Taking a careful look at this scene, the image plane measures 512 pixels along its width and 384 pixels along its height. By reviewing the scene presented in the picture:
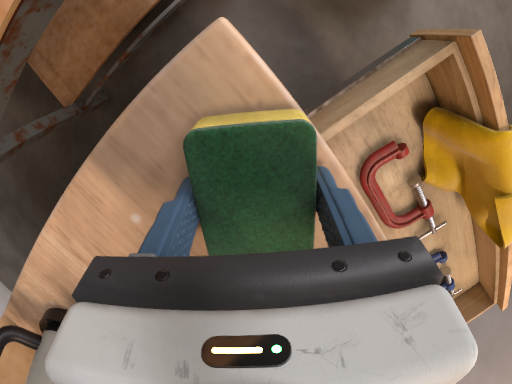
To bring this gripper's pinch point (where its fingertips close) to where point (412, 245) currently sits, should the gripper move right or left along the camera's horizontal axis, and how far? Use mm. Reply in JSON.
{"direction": "right", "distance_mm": 48}

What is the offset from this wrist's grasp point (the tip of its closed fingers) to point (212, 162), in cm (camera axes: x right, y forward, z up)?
(-2.1, -3.6, 1.0)

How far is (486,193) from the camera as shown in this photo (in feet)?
0.86

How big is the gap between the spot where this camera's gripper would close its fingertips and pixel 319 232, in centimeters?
6.3

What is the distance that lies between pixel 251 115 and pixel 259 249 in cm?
7.7

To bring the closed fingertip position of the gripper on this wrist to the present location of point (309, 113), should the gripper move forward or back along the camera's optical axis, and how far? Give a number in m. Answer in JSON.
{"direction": "forward", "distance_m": 0.119}

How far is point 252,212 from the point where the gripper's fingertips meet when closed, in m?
0.03

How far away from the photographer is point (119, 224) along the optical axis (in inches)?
7.40

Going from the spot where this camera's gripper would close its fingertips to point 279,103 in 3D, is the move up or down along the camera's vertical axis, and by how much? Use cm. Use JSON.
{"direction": "up", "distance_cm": 4.6}

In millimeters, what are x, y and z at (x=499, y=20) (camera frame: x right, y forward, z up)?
(1181, 700, 832)

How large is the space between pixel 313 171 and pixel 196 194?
61mm

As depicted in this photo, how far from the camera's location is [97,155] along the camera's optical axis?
15.9cm

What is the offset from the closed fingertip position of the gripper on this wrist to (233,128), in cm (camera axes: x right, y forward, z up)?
(-1.0, -4.4, 2.5)

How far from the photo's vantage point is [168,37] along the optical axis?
854 millimetres

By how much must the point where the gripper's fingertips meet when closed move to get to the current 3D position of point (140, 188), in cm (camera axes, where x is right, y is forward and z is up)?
(-8.0, 0.8, -0.2)

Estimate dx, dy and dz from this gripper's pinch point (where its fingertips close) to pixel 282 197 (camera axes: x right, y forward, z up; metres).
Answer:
(0.014, -0.027, -0.007)

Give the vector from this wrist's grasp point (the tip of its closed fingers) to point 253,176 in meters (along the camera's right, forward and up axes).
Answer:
(-0.001, -0.033, 0.004)

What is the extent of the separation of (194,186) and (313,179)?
0.06 meters

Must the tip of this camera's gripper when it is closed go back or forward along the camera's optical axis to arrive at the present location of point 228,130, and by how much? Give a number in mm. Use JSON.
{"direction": "back", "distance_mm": 44}

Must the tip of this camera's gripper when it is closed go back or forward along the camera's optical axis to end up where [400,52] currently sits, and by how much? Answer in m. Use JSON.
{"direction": "forward", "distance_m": 0.077}
